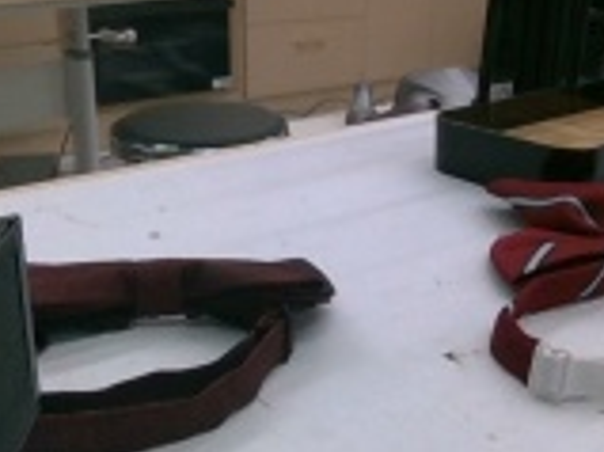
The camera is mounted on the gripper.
The depth gap between point (5, 244) and the farther point (226, 222) is 290 mm.
The range from the camera to point (583, 381) is 251 mm.
The estimated distance from point (583, 381) to point (5, 244) is 202 mm.
Between point (115, 309) and point (51, 229), the one lying at greater depth is point (51, 229).
